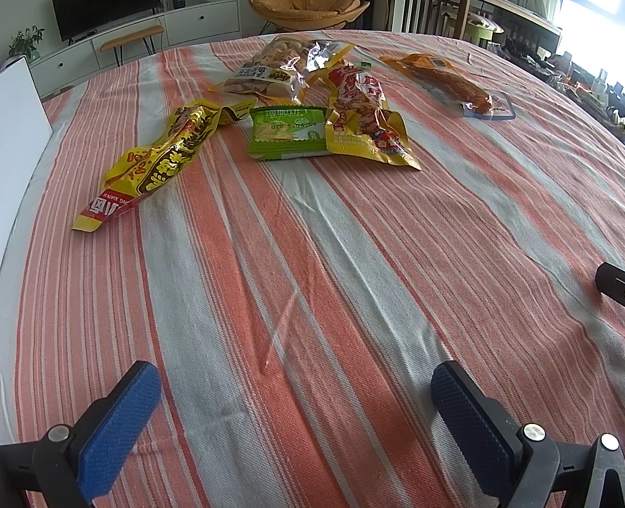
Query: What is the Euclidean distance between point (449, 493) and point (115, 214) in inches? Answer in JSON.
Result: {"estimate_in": 8.0}
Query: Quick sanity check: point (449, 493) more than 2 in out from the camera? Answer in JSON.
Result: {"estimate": true}
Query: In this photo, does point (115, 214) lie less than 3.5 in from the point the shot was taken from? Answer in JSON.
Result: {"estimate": false}
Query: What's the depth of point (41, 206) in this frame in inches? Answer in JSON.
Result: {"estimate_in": 6.6}
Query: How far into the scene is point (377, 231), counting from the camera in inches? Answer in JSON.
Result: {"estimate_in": 6.2}
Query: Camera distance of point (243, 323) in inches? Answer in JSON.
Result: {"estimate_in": 4.8}
